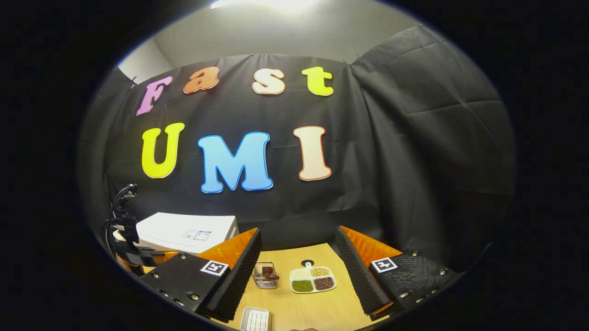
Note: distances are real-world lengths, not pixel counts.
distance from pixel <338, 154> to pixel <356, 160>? They're about 106 millimeters apart.
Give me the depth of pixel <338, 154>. Pixel <338, 154> sits about 755 millimeters away.
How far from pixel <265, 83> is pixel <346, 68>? About 656 millimeters apart.
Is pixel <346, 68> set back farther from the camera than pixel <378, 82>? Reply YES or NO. YES
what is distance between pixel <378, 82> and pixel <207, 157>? approx 1056 millimeters
